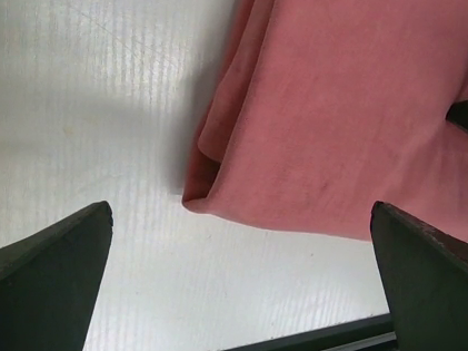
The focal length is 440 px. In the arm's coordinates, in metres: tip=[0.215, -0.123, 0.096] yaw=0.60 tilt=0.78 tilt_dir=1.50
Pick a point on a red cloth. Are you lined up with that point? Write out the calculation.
Red cloth: at (387, 9)
Where the gripper would land, going straight down: (148, 155)
Offset right in the image ≈ 0.135 m
Offset up in the image ≈ 0.072 m
Image right, in the arm's axes = (cos(yaw), sin(yaw)) = (cos(0.60), sin(0.60)) = (0.825, 0.565)
Image up, in the arm's axes = (-sin(yaw), cos(yaw)) = (-0.565, 0.825)
Move = offset right * image right + offset up * image up = 0.135 * (0.825, 0.565) + 0.072 * (-0.565, 0.825) = (0.071, 0.136) m
Goal = tip + move = (0.215, -0.123) + (0.071, 0.136) = (0.286, 0.013) m
Length of the move = sqrt(0.071^2 + 0.136^2) = 0.153 m
Lined up (within 0.02 m)? 0.153 >= 0.02, so no
